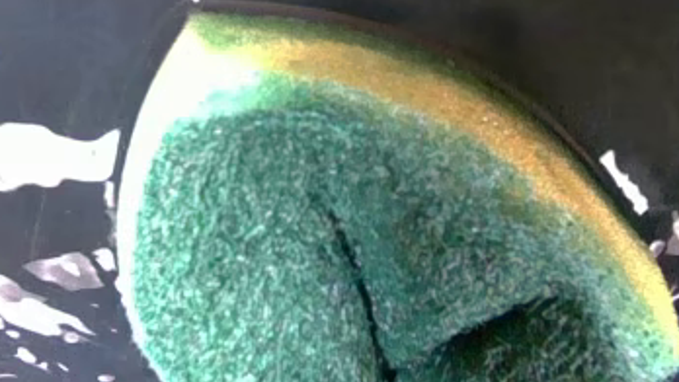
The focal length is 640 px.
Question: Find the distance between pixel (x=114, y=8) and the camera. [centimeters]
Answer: Along the camera's viewing axis, pixel (x=114, y=8) is 8.0 centimeters out.

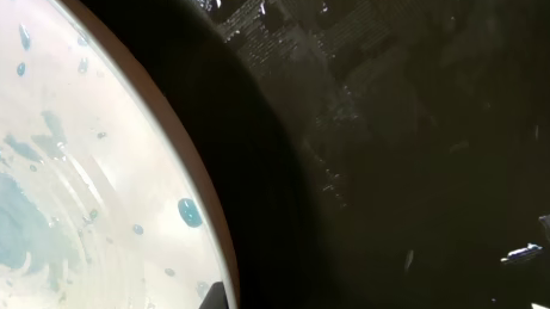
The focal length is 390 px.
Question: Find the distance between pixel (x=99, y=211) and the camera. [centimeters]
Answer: Along the camera's viewing axis, pixel (x=99, y=211) is 9.4 centimeters out.

